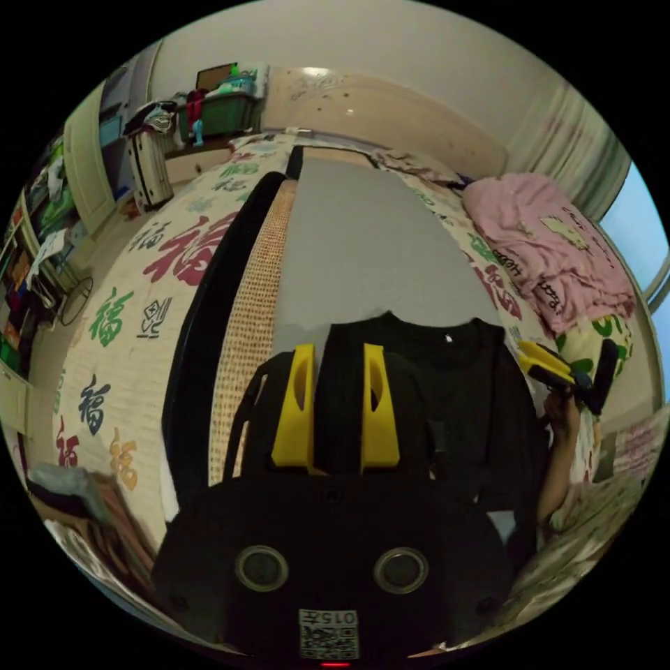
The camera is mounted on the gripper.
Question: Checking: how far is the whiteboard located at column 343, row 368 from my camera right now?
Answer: Can't see any whiteboard.

Question: What's the camera depth reading for the surface at column 472, row 282?
Answer: ~41.1 cm.

Question: Compare the depth of the surface at column 389, row 174 and the surface at column 307, row 185. Which is farther?
Answer: The surface at column 389, row 174.

